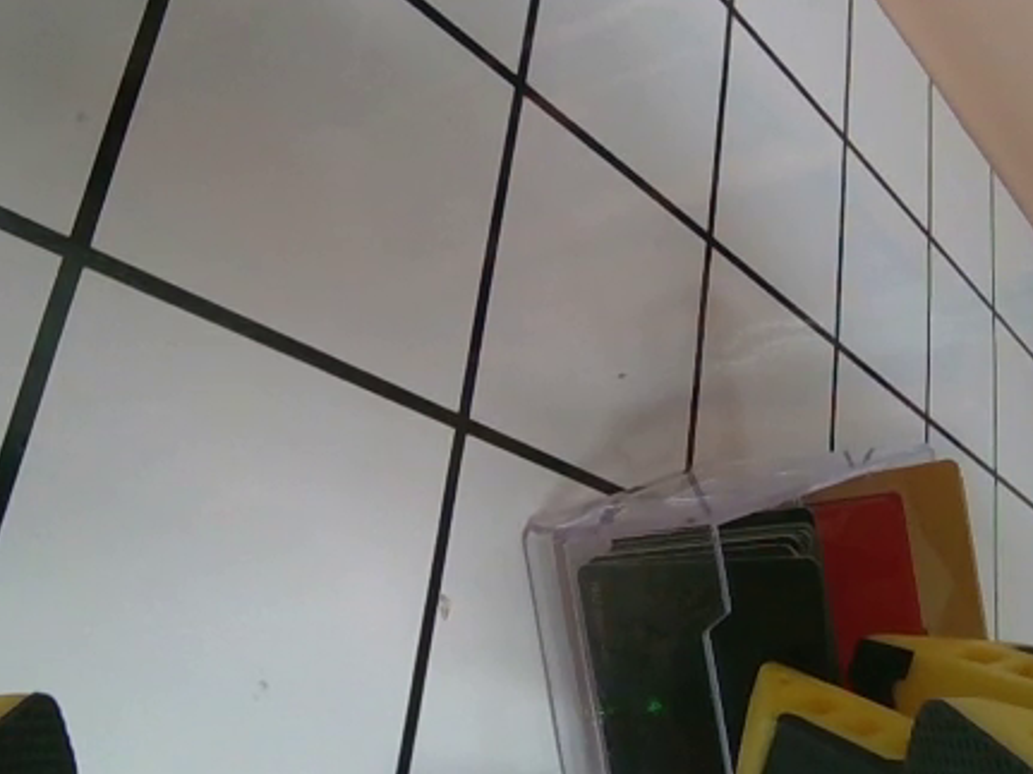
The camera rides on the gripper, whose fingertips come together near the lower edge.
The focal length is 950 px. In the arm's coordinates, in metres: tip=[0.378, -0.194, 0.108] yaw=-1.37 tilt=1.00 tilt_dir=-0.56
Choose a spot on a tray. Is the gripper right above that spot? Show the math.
Tray: at (557, 607)
Where the gripper would land: (62, 673)
Gap right in the image ≈ 0.128 m
Gap up in the image ≈ 0.010 m
Image right, in the arm's axes = (cos(yaw), sin(yaw)) = (cos(-1.37), sin(-1.37)) = (0.199, -0.980)
Image up, in the arm's axes = (-sin(yaw), cos(yaw)) = (0.980, 0.199)
Move = gap right · image right + gap up · image up = 0.128 · (0.199, -0.980) + 0.010 · (0.980, 0.199) = (0.035, -0.123) m
New position = tip + move = (0.378, -0.194) + (0.035, -0.123) = (0.413, -0.317) m
Length of the move = √(0.035² + (-0.123)²) = 0.128 m
Lined up (within 0.02 m)? 0.128 ≥ 0.02, so no
